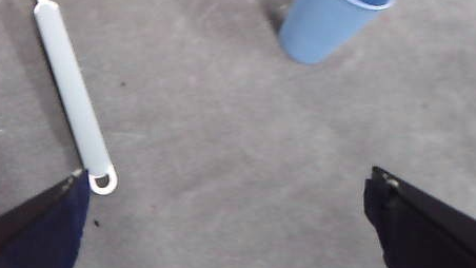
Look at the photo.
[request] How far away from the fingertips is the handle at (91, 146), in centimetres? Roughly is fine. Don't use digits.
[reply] Twenty-four centimetres.
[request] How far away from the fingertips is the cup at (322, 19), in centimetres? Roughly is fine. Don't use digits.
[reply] Thirty-five centimetres.
